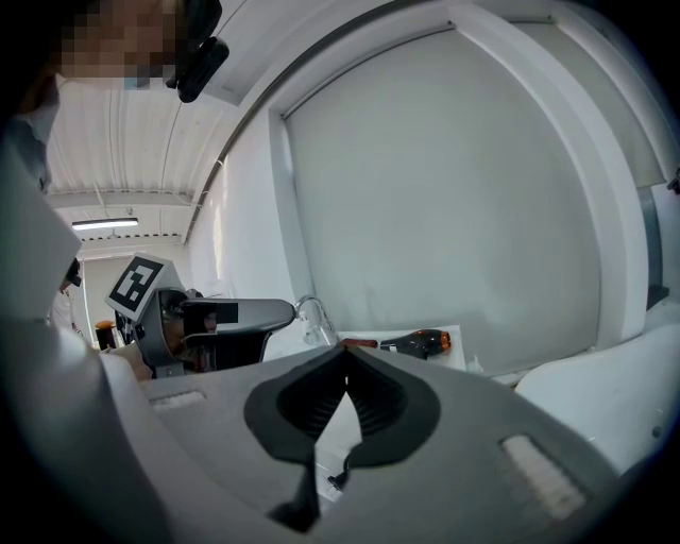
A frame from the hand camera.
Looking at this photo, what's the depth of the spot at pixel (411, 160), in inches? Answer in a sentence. In this image, the depth of the spot at pixel (411, 160) is roughly 26.3 in.
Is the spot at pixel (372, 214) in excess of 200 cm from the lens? No
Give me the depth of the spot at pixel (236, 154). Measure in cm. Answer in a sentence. The spot at pixel (236, 154) is at a depth of 132.3 cm.
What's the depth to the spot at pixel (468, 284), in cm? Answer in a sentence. The spot at pixel (468, 284) lies at roughly 58.3 cm from the camera.
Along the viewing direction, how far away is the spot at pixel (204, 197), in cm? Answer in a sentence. The distance between the lens and the spot at pixel (204, 197) is 200.3 cm.
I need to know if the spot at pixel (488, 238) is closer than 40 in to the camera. Yes
